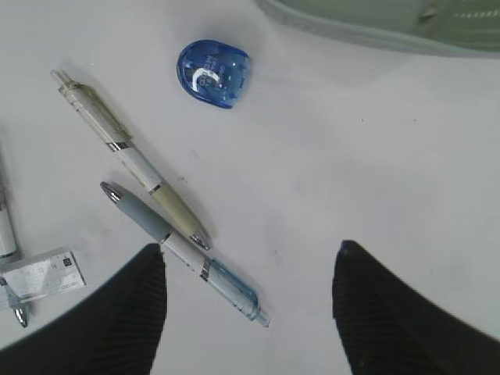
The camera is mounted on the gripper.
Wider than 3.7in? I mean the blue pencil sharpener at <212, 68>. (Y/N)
N
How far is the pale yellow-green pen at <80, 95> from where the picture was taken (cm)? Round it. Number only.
24
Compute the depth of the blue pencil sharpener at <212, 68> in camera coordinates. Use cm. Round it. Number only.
23
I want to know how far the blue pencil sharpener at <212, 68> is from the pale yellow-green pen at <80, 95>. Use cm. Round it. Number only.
8
